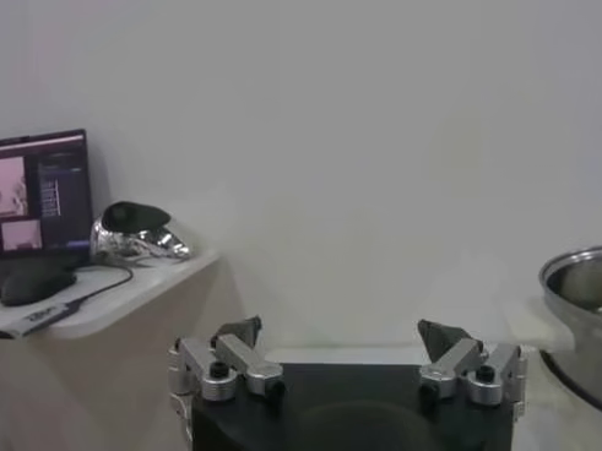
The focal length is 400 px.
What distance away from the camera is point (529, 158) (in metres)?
0.63

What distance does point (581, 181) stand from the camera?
2.015 feet

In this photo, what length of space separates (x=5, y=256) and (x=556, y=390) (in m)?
0.99

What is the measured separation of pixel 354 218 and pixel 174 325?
1.418ft

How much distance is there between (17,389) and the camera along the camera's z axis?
0.97m

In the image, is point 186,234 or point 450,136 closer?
point 450,136

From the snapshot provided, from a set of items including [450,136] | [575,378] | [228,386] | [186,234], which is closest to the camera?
[228,386]

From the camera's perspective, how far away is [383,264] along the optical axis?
0.71 meters

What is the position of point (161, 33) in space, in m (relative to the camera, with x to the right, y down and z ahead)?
(-0.256, -0.353, 0.756)

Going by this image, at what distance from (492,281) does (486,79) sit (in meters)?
0.34

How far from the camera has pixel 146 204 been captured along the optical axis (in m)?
0.81

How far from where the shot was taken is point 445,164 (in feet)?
2.17

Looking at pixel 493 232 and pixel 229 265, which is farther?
pixel 229 265

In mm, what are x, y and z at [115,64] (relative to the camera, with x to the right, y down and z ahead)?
(-353, -307, 789)

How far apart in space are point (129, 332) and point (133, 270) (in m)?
0.25

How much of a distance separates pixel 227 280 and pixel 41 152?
1.476 ft

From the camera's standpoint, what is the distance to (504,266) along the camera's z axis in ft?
2.17

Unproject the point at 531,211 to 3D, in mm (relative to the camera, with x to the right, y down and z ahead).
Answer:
(380, -23, 640)

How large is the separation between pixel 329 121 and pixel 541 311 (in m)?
0.47

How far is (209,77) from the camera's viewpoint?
0.74 m

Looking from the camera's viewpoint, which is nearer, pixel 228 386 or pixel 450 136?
pixel 228 386

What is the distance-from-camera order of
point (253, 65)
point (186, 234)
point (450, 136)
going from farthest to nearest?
point (186, 234) > point (253, 65) > point (450, 136)

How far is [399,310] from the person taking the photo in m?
0.72
